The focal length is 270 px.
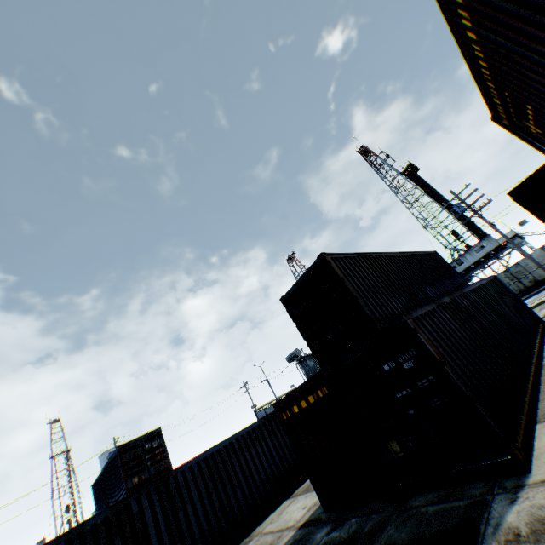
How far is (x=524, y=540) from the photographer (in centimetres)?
327

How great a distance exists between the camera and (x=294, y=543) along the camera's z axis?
676 centimetres

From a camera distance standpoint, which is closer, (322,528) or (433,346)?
(433,346)

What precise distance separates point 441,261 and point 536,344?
774cm

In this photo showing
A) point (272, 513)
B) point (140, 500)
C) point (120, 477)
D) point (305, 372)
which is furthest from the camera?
point (305, 372)

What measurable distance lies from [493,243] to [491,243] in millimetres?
174

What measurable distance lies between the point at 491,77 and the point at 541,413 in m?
6.76

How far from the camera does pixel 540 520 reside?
339 cm

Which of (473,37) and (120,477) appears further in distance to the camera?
(120,477)

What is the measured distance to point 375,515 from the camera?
5.75m

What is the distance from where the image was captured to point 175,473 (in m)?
9.52

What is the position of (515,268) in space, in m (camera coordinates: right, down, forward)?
(27.92, -0.44, 31.30)

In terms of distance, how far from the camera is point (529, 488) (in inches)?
157

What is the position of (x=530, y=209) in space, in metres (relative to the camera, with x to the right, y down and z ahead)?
(13.18, -3.20, 13.95)

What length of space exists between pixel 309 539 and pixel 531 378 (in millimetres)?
6975

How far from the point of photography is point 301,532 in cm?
709

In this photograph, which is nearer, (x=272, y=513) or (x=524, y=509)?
(x=524, y=509)

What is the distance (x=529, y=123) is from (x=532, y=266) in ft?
112

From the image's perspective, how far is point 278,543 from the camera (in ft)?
23.9

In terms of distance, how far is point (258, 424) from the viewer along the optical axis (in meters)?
12.2

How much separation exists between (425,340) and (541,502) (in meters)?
2.52

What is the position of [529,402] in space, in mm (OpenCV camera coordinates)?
(5760, 2913, 6113)

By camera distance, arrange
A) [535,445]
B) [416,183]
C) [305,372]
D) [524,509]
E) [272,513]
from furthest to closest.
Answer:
[416,183], [305,372], [272,513], [535,445], [524,509]
